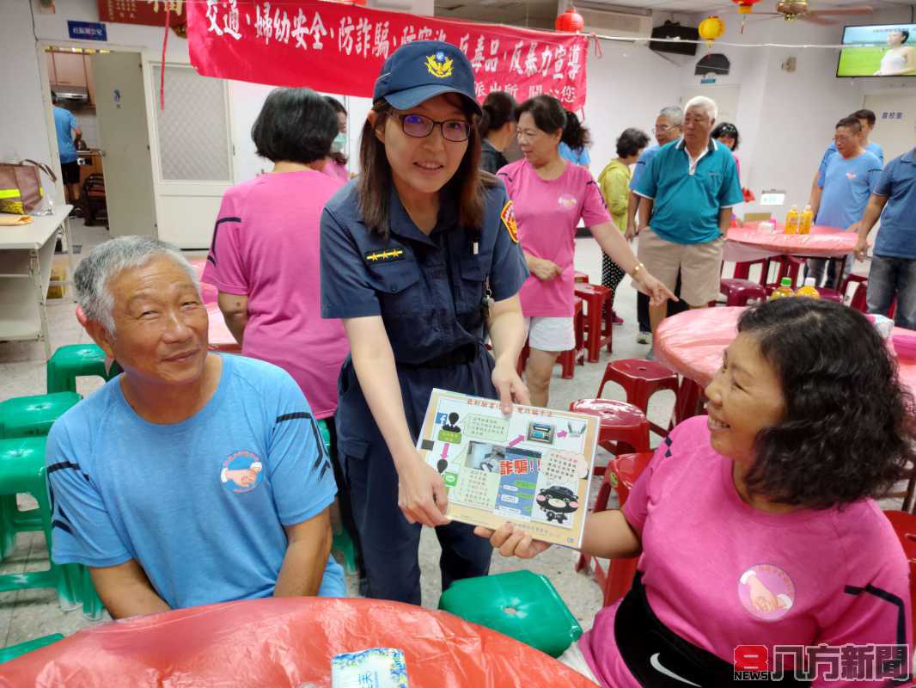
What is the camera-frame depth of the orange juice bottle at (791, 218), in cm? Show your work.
Edges: (793, 206), (790, 234)
True span across the line of sight ~ 22.9 cm
Span in pixels = sqrt((793 - 790)**2 + (234 - 206)**2) = 28 px
Focal length ~ 630 px
Depth = focal length * true span / span in pixels = 630 * 22.9 / 28 = 515.2 cm
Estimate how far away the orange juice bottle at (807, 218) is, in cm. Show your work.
Edges: (807, 206), (803, 234)
True span across the line of sight ~ 23.5 cm
Span in pixels = sqrt((807 - 803)**2 + (234 - 206)**2) = 28 px
Depth = focal length * true span / span in pixels = 630 * 23.5 / 28 = 528.8 cm
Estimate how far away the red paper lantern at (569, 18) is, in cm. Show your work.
Edges: (554, 22), (584, 22)
True span across the line of sight ~ 26.4 cm
Span in pixels = 584 - 554 = 30 px
Depth = focal length * true span / span in pixels = 630 * 26.4 / 30 = 554.4 cm
